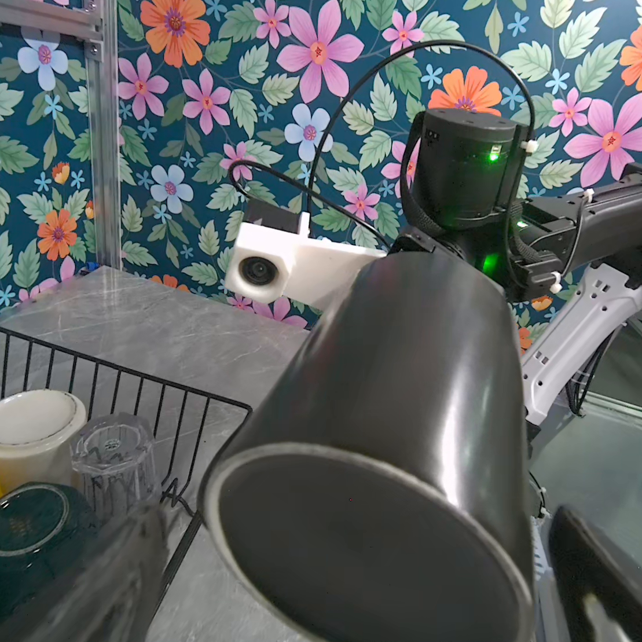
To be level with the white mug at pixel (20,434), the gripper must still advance 20 cm.
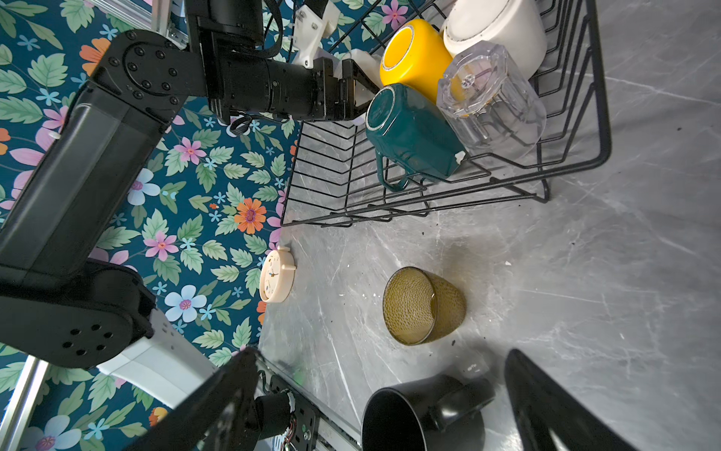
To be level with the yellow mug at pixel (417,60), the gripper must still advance 26 cm.
